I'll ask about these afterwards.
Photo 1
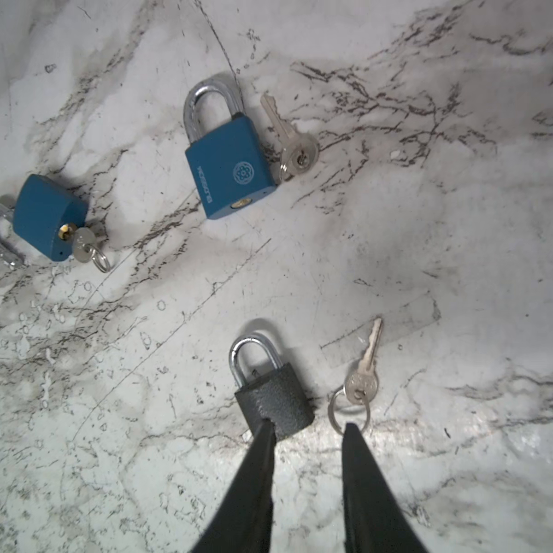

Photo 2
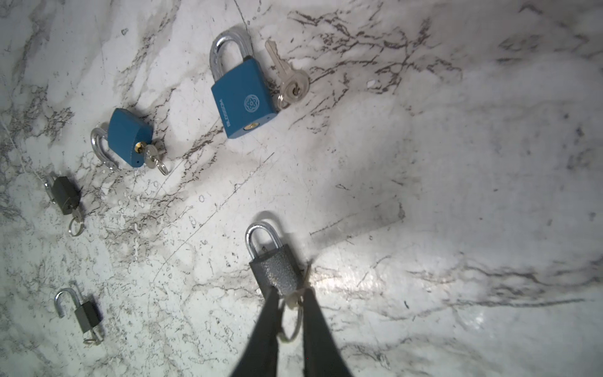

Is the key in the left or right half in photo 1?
right
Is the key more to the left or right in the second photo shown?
left
